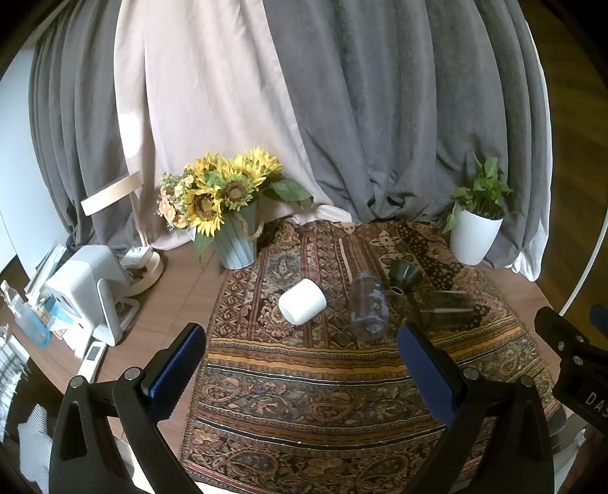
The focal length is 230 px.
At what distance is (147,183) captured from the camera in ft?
1.92

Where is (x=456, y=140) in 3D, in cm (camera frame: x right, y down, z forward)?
(39.8, -30.0, 44.1)

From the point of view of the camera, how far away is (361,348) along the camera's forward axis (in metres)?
0.36

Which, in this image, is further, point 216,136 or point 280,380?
point 216,136

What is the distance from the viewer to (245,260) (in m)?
0.56

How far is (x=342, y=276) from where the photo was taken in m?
0.52

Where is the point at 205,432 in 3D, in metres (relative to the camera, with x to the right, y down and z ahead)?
(-0.139, 0.254, 0.248)

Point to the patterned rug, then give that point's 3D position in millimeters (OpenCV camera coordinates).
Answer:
[323, 391], at (33, 199, 305)

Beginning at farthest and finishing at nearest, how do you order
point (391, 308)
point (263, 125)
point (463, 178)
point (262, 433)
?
point (463, 178) > point (263, 125) > point (391, 308) > point (262, 433)

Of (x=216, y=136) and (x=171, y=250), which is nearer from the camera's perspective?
(x=216, y=136)

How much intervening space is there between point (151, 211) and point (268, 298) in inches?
19.84

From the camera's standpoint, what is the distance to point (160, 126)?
1.540 ft

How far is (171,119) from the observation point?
0.46 meters

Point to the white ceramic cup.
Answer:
(302, 307)

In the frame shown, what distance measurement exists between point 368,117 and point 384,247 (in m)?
0.33

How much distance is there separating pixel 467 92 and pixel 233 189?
578mm

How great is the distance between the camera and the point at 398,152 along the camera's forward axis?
0.50 metres

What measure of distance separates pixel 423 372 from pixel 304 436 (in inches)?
10.40

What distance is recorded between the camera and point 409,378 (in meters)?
0.30
